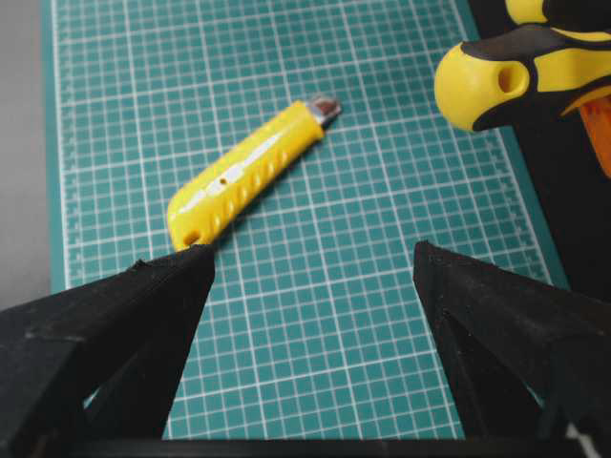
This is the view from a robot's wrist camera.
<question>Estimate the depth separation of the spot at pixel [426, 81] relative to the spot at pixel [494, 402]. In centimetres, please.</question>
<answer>approx. 28.2 cm</answer>
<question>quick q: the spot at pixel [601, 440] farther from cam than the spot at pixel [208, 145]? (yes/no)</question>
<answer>no</answer>
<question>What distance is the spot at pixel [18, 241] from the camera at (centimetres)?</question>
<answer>approx. 35.7 cm</answer>
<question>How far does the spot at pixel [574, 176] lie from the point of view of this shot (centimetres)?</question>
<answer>approx. 37.9 cm</answer>
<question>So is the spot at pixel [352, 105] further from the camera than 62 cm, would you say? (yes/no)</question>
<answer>no</answer>
